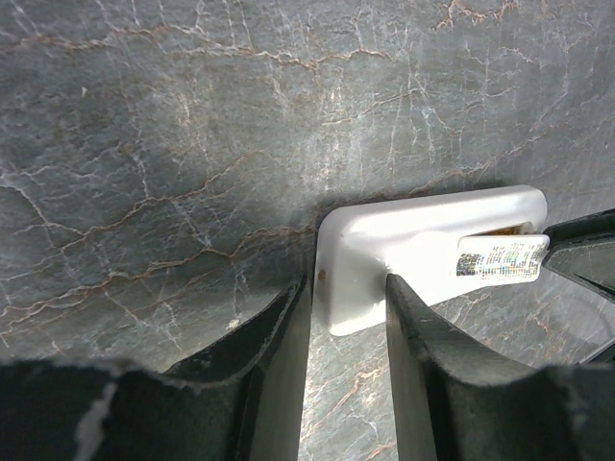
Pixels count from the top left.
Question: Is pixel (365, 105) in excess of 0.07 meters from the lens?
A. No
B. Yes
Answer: B

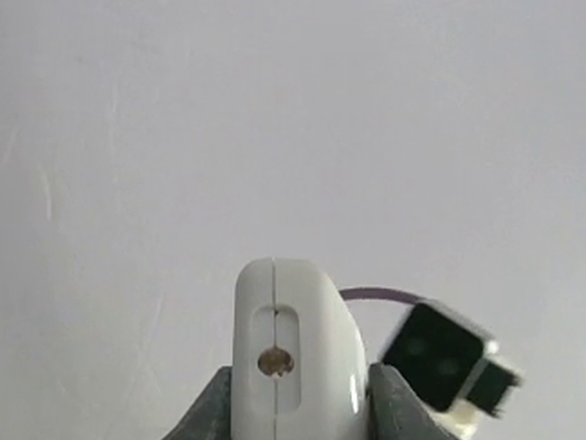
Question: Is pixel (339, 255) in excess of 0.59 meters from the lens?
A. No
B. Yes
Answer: B

